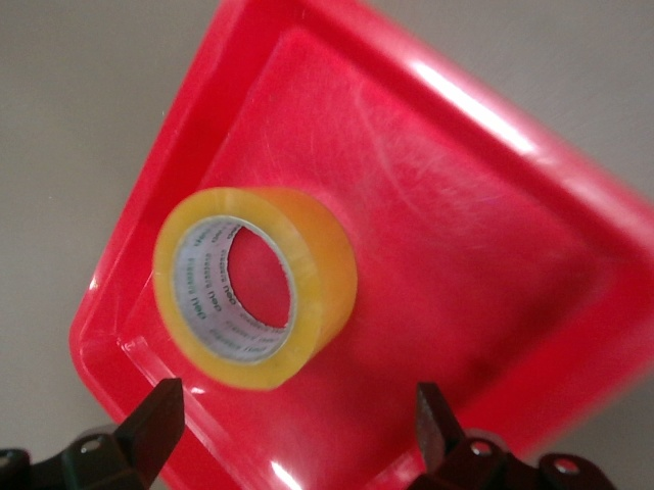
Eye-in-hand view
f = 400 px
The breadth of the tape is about 12.4 cm.
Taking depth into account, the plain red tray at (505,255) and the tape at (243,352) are 15.7 cm apart.
